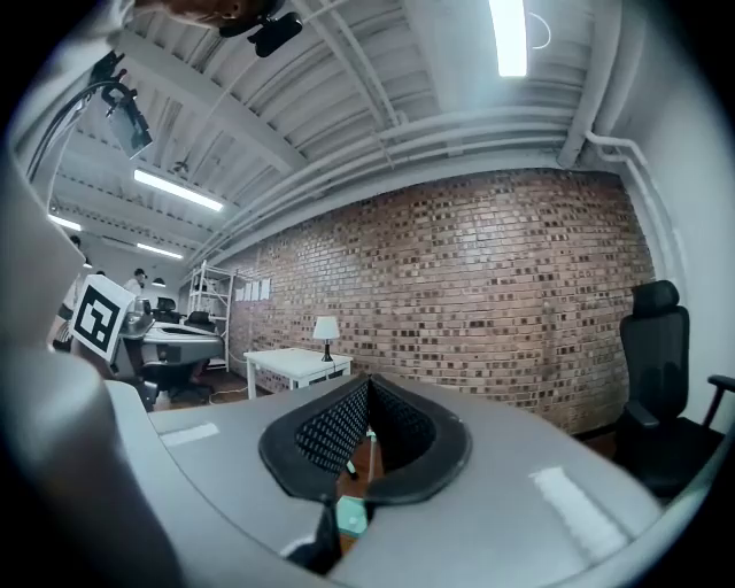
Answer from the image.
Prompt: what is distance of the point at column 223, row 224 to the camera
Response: Looks like 2920mm.

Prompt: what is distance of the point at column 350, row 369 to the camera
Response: Looks like 1513mm.

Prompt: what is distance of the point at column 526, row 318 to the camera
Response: Looks like 979mm.

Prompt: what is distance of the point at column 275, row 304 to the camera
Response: Looks like 2138mm.

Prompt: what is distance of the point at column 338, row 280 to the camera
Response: Looks like 1732mm.

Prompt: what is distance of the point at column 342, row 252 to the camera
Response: Looks like 1769mm.

